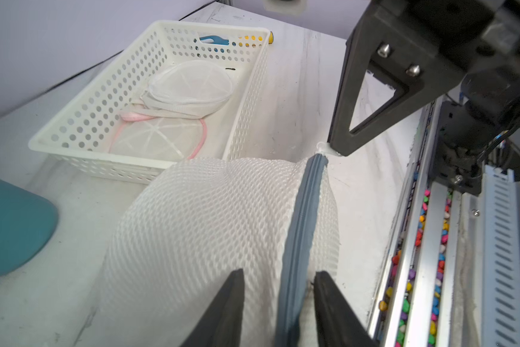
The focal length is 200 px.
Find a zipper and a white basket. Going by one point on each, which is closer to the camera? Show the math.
Zipper: at (303, 223), depth ≈ 9.8 cm
White basket: at (76, 136), depth ≈ 30.1 cm
Comparison: 9.8 < 30.1
Closer: zipper
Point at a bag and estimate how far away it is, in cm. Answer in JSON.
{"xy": [221, 216], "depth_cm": 11.8}
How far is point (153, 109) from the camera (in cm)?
35.7
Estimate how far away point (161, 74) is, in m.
0.415
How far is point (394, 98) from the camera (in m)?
0.146
